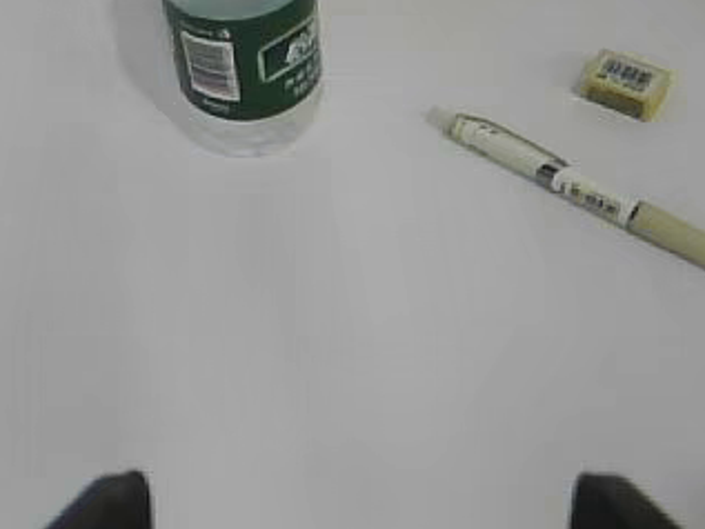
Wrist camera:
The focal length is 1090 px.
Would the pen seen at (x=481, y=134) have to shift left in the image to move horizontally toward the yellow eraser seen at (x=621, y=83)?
no
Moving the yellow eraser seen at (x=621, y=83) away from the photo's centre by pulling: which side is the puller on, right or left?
right
